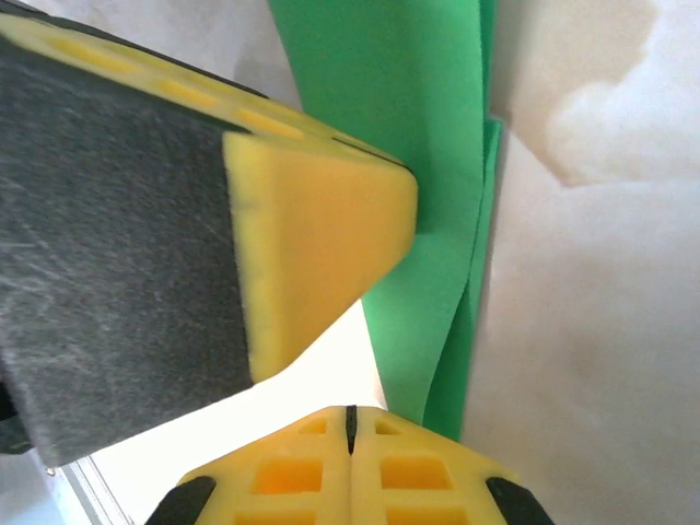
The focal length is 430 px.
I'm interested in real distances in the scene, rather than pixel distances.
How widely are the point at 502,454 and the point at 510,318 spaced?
0.029 m

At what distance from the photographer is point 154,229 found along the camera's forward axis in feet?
0.158

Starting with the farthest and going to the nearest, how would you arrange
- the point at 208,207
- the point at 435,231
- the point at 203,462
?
the point at 203,462
the point at 435,231
the point at 208,207

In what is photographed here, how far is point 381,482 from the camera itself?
63 mm

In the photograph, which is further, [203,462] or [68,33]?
[203,462]

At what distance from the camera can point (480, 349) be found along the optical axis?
0.270 feet

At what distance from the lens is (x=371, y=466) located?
0.067 m

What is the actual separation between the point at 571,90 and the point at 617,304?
3.3 cm

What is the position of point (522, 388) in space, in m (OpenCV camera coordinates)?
(0.032, 0.022, 0.079)

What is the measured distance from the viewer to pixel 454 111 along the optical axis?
0.072 metres

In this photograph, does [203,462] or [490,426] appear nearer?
[490,426]

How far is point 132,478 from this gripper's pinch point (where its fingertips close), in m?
0.182

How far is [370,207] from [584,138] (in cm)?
3.4

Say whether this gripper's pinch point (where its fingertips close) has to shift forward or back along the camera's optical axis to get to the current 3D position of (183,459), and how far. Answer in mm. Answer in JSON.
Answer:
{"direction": "forward", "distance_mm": 82}

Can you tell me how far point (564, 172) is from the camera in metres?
0.066

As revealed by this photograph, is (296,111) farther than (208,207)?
Yes

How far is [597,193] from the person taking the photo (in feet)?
0.211

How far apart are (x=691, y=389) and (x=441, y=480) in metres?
0.040

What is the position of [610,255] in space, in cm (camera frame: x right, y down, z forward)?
(4.0, -0.2, 6.5)

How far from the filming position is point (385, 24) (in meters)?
0.077

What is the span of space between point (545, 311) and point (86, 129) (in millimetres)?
70

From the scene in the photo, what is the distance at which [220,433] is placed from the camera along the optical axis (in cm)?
15.1

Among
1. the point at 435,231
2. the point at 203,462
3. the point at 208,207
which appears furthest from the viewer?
the point at 203,462

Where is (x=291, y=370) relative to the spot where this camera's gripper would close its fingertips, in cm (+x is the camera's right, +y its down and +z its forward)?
(-1.7, -0.7, 2.6)

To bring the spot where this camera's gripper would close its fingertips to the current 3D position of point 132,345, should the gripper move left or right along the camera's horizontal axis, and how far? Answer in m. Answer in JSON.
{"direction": "left", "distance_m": 0.028}

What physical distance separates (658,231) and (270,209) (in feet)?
0.179

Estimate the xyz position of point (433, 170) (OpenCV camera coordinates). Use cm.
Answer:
(1.5, -1.7, 7.7)
